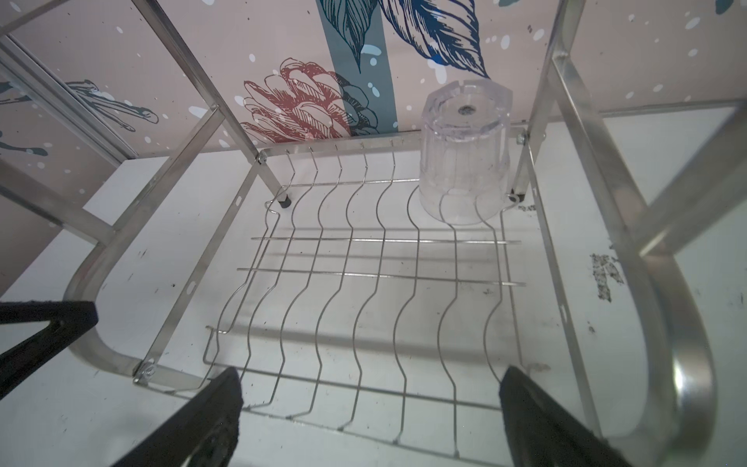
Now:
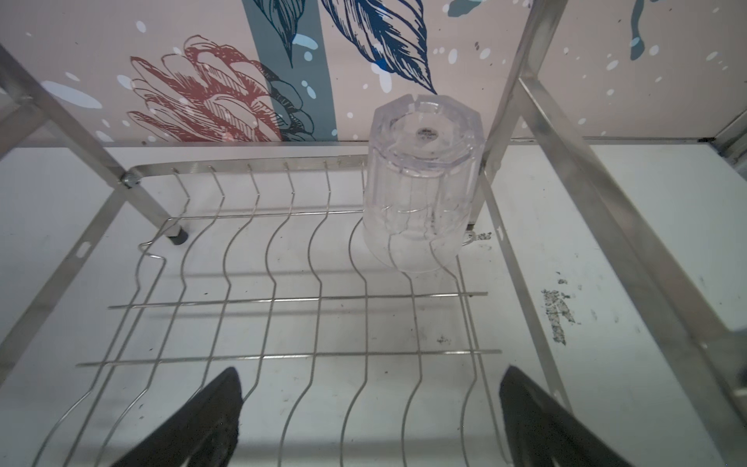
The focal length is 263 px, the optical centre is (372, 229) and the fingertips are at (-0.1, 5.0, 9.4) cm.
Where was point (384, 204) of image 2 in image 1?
[434, 168]
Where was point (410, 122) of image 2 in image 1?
[455, 102]
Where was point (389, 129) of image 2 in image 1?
[438, 109]
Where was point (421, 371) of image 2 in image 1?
[456, 293]
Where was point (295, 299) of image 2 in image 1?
[366, 239]
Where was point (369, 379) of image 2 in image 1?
[416, 295]
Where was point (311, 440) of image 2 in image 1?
[372, 338]
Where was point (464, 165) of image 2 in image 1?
[494, 131]
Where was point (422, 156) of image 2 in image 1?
[460, 125]
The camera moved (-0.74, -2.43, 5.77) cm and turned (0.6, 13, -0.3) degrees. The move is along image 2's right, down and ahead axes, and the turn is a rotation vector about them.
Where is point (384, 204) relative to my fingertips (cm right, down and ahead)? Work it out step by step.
Same point in image 1: (434, 168)
Lens distortion: small, but non-square pixels can throw off triangulation
Depth by eye: about 17.5 cm
Right of the camera = (x - centre x) * depth / focal length = (384 - 372) * 17.5 / 263 = 0.8 cm
Down from the camera = (y - centre y) * depth / focal length = (204 - 229) * 17.5 / 263 = -1.7 cm
From the fingertips = (right, down, depth) - fingertips = (0.8, -1.7, 17.5) - (-0.1, 5.0, 9.4) = (0.9, -6.7, 8.1) cm
Is that point where the fingertips would close? no
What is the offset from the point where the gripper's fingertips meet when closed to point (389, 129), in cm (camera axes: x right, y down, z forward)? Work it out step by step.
Same point in image 1: (438, 109)
Lens distortion: small, but non-square pixels can throw off triangulation
Depth by eye: about 15.5 cm
Right of the camera: about 1.0 cm
Down from the camera: about -5.5 cm
From the fingertips = (right, down, depth) - fingertips = (1.0, -5.5, 15.5) - (-0.1, 5.0, 9.4) = (1.1, -10.5, 6.1) cm
Is that point where the fingertips would close? no
